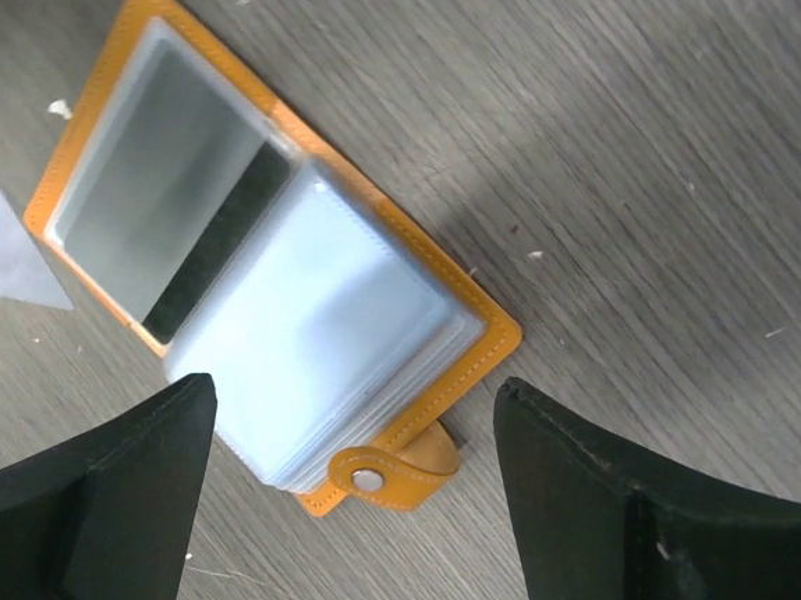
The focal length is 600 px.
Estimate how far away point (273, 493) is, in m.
0.229
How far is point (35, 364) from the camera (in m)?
0.256
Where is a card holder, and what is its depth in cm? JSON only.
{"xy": [240, 245], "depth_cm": 19.2}
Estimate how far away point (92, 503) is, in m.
0.083
